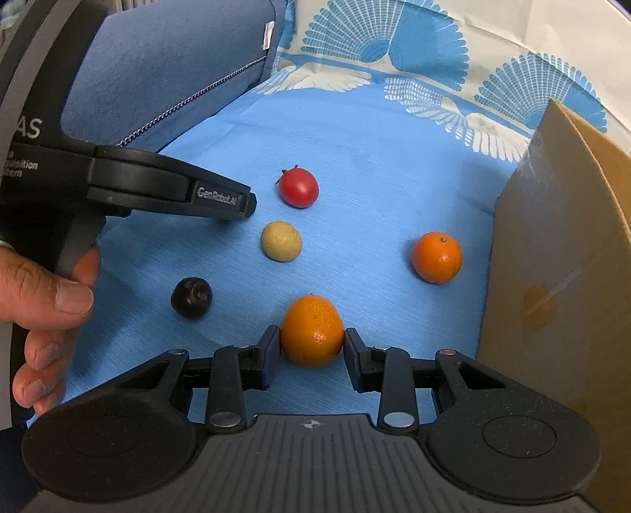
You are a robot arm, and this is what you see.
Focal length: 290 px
Query: Distance of pixel (68, 171) relative to the dark plum at (191, 296)?
Result: My estimate is 11.5 centimeters.
Query: Point to a tomato.
Result: (299, 187)
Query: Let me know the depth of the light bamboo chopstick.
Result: This image doesn't seem to have a light bamboo chopstick in it.
Query: Give the depth of the cardboard box relative to the camera.
Result: About 11.6 centimeters from the camera.
Query: How much more depth does the blue cloth at (355, 138) have than pixel (424, 354)?
Result: Around 12.2 centimeters deeper.
